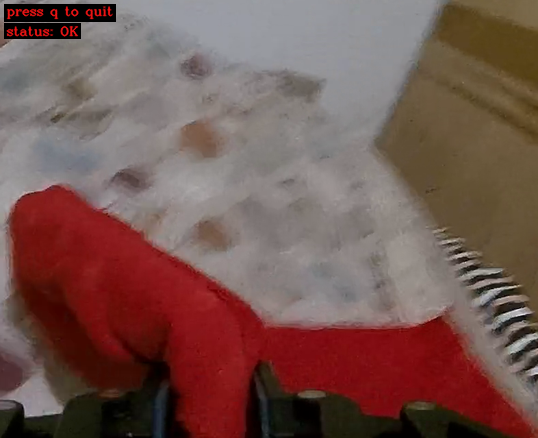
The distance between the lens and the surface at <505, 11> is 1296 mm.
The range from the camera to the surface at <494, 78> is 1297 mm.
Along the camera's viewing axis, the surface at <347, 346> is 375 mm out.
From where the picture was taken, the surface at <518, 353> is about 698 mm away.
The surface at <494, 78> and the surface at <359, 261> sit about 975 mm from each other.
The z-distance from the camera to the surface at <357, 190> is 742 mm.
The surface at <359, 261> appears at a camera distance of 611 mm.
